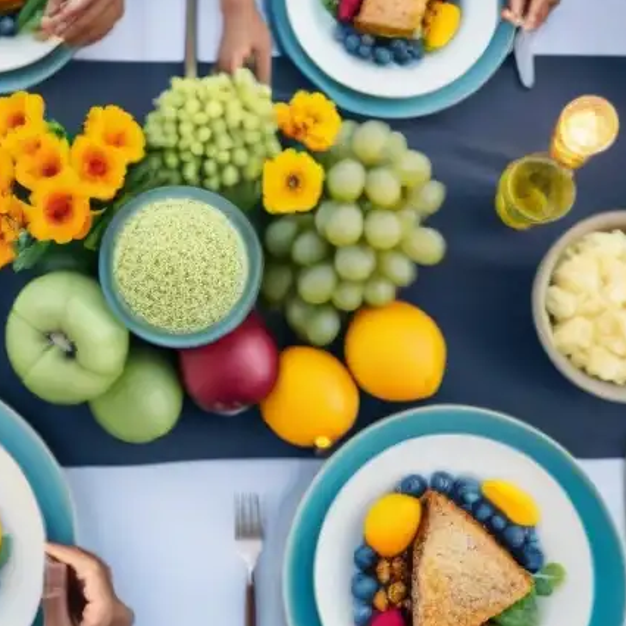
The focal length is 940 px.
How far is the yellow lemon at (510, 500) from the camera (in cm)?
91.3
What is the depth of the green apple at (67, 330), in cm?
86.3
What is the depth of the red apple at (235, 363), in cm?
89.8
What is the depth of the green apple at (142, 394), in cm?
91.0
